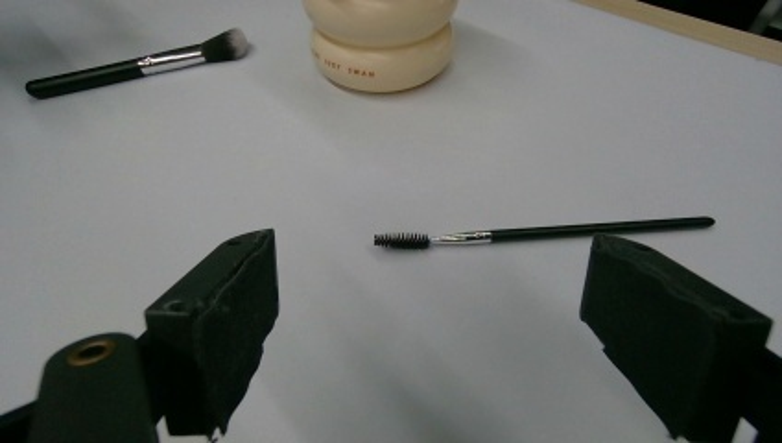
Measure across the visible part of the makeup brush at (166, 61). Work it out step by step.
Real span: about 15.5 cm
Edges: (34, 95), (246, 41)
Span in the image = sqrt((246 - 34)^2 + (95 - 41)^2) = 219 px
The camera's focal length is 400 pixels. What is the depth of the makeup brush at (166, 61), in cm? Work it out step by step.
Distance from the camera = focal length * real span / span in the image = 400 * 15.5 / 219 = 28.3 cm
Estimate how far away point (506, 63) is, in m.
0.296
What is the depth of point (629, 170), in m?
0.224
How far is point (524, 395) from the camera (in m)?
0.152
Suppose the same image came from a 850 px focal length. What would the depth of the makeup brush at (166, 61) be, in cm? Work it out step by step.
Distance from the camera = focal length * real span / span in the image = 850 * 15.5 / 219 = 60.2 cm
